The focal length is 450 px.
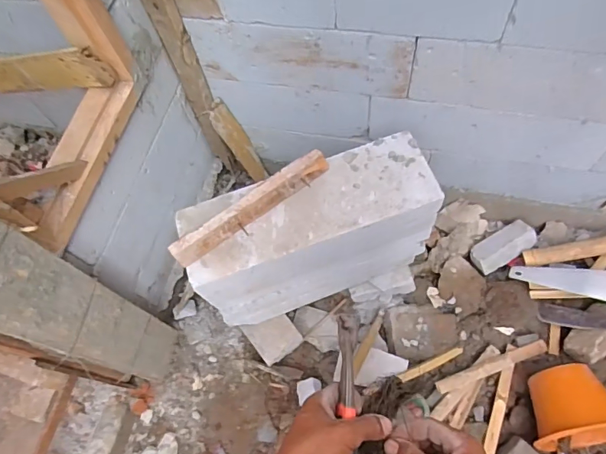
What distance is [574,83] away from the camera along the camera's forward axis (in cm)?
97.2

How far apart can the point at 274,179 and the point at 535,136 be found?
0.69 meters

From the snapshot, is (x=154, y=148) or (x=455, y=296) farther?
(x=455, y=296)

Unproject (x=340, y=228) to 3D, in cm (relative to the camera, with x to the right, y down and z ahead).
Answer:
(8.3, 0.2, 99.1)

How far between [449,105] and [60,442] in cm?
142.6

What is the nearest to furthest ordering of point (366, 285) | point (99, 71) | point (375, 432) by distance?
point (375, 432), point (99, 71), point (366, 285)

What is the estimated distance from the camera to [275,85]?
1.22 m

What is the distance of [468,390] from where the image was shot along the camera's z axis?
1.30m

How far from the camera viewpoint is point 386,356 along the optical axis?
50.79 inches

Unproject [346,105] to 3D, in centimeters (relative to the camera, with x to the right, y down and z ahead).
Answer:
(11.8, -32.9, 120.8)

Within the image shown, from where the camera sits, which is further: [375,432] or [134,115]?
[134,115]

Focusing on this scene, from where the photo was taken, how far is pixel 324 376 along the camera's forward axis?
4.413ft

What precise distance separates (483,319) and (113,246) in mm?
1099

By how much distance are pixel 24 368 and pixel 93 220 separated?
0.35m

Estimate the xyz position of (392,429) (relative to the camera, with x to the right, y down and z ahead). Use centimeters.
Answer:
(9.3, 21.0, 46.7)

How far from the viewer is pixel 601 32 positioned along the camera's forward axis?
844mm

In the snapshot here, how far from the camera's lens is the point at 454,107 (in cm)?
114.0

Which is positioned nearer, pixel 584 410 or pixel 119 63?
pixel 119 63

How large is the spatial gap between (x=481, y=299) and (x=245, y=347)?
758mm

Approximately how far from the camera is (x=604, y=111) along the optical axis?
3.353 ft

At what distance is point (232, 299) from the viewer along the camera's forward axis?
115.6 centimetres

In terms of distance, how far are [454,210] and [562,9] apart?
2.551ft

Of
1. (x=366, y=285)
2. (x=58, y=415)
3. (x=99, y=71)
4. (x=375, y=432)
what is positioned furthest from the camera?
(x=366, y=285)
